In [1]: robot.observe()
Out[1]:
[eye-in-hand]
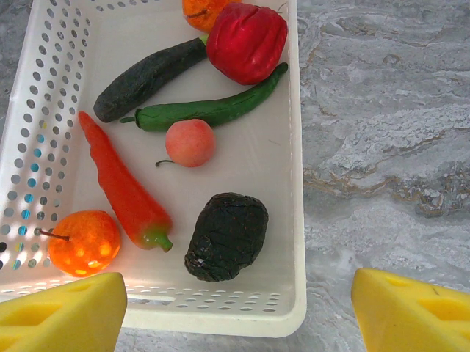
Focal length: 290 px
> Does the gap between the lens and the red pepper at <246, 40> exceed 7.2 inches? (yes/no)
yes
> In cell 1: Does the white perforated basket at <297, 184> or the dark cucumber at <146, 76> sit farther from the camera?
dark cucumber
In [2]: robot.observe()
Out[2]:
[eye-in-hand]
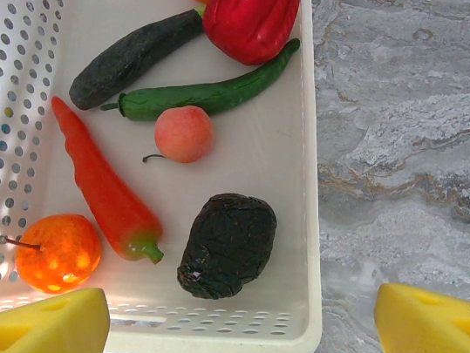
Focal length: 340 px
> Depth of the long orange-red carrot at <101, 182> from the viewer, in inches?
10.8
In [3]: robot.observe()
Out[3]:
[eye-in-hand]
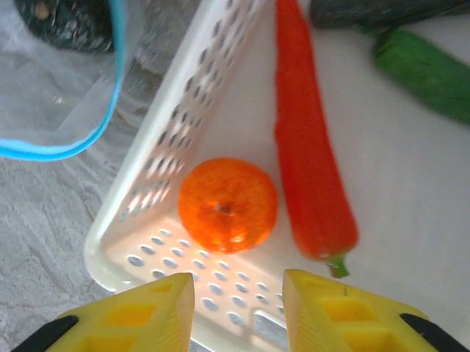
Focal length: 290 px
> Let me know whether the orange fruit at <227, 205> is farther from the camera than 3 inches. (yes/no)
yes
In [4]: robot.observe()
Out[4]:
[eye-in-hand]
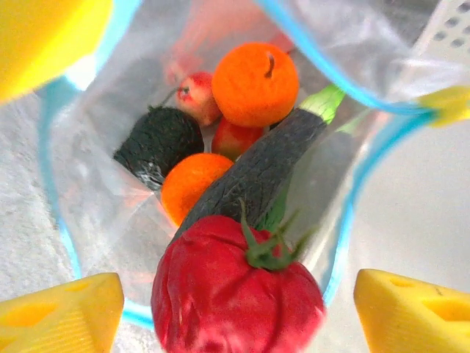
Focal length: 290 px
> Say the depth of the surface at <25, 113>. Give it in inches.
11.5
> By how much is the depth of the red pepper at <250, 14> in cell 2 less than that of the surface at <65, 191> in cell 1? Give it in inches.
2.7
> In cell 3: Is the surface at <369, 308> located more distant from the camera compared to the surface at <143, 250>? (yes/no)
no
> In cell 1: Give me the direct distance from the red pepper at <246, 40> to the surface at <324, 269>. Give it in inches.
8.0
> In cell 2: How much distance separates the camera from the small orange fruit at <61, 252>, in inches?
9.8
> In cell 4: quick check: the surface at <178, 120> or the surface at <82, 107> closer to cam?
surface at <178, 120>
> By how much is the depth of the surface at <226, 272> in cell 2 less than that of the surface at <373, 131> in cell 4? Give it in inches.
1.7
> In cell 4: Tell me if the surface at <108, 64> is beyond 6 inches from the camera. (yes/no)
yes
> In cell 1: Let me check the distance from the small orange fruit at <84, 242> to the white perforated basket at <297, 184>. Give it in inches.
7.5
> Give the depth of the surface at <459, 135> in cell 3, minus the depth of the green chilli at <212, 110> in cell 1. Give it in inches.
-3.3
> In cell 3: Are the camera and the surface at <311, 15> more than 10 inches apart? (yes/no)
no
